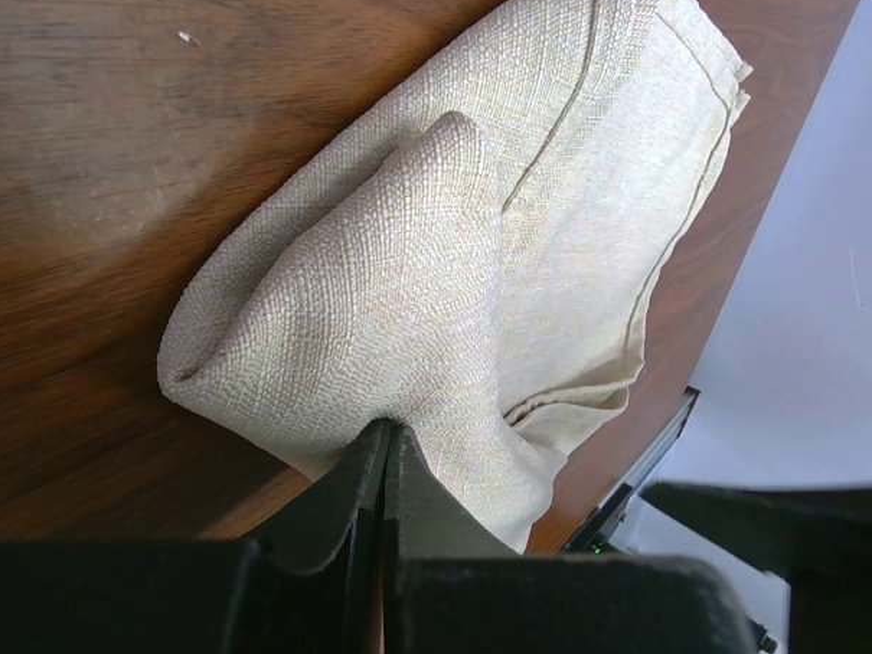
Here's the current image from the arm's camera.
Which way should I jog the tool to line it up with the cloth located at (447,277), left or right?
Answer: For the cloth located at (447,277), it's right.
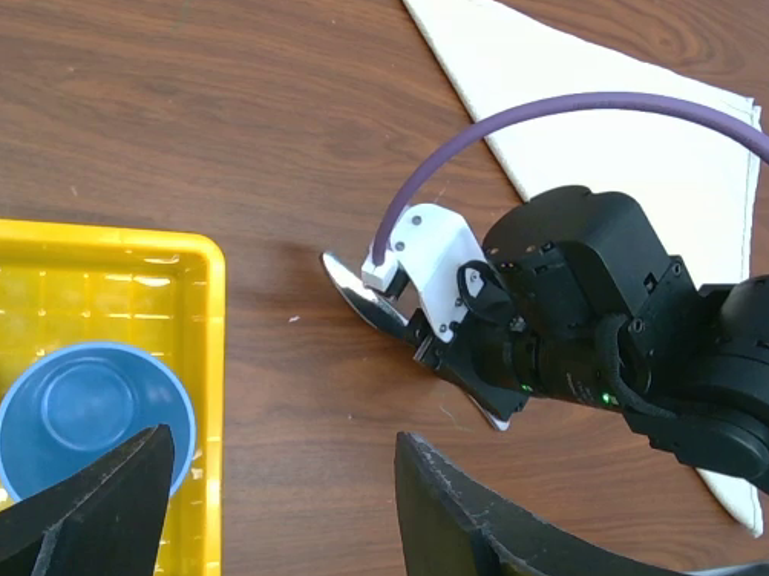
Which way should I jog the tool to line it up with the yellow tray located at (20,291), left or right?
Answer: For the yellow tray located at (20,291), it's left.
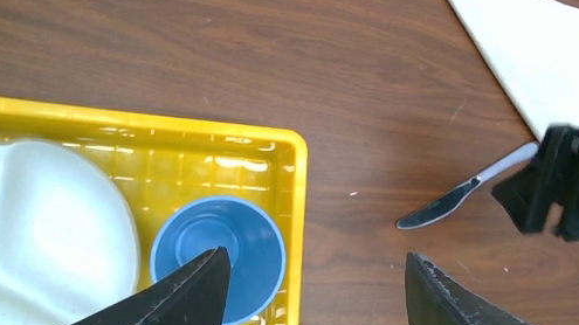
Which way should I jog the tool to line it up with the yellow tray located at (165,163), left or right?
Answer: For the yellow tray located at (165,163), it's left.
